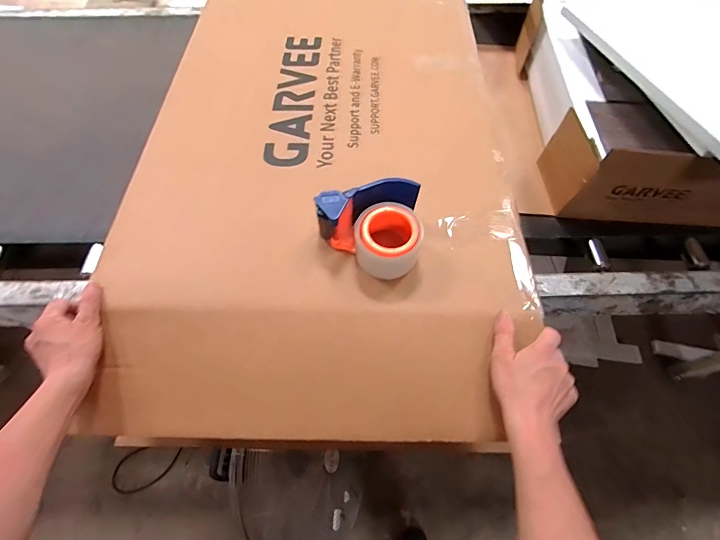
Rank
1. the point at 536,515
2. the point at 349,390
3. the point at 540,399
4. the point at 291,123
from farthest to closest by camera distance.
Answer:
1. the point at 291,123
2. the point at 349,390
3. the point at 540,399
4. the point at 536,515

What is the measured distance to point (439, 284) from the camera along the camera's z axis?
496 mm

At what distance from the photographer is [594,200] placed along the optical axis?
0.71m

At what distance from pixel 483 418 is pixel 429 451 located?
35.59 inches

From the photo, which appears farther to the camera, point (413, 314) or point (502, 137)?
point (502, 137)

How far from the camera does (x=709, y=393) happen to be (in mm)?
1321

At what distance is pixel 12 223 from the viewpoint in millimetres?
747

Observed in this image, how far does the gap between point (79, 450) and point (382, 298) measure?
1.28 meters

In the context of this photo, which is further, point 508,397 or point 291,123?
point 291,123

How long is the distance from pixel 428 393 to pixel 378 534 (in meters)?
0.99

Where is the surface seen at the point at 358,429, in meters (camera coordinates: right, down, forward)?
(-0.001, 0.187, 0.435)

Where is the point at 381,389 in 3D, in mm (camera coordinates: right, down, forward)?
(26, 144, 449)

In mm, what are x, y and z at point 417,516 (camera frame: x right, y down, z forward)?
(184, 788, 1184)

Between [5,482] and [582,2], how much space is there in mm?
1308

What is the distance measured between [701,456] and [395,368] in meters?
1.51

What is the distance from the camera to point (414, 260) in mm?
512

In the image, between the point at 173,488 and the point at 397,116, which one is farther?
the point at 173,488

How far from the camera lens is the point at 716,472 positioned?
1245mm

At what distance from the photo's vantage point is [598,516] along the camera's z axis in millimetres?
1281

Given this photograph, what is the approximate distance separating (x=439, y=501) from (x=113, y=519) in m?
1.02

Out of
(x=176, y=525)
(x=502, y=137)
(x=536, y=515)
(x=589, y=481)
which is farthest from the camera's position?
(x=589, y=481)

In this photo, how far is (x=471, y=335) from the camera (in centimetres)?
46.2

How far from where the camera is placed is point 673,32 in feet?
2.79
